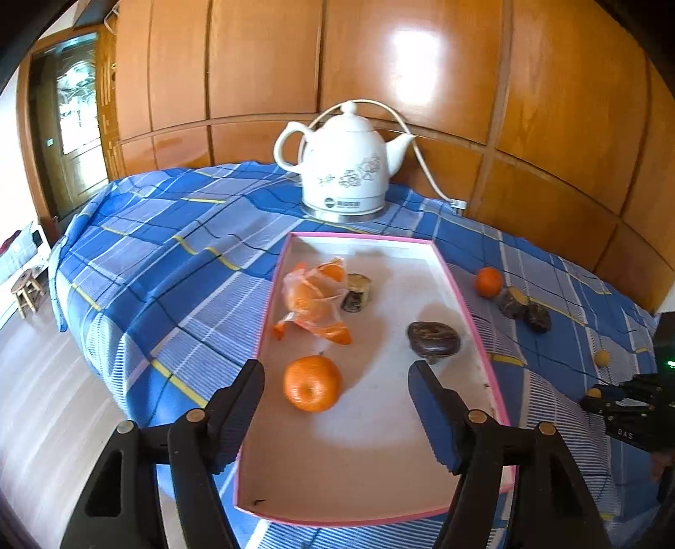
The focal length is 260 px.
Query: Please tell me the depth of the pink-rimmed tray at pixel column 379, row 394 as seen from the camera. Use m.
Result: ~0.195 m.
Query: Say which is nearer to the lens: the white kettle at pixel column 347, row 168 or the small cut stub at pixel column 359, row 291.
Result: The small cut stub.
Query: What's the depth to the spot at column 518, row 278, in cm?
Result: ~33.9 cm.
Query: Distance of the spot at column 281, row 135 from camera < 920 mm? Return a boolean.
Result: True
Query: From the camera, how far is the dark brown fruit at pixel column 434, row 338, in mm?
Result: ~203 mm.
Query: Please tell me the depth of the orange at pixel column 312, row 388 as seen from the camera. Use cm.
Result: ~16.4 cm.
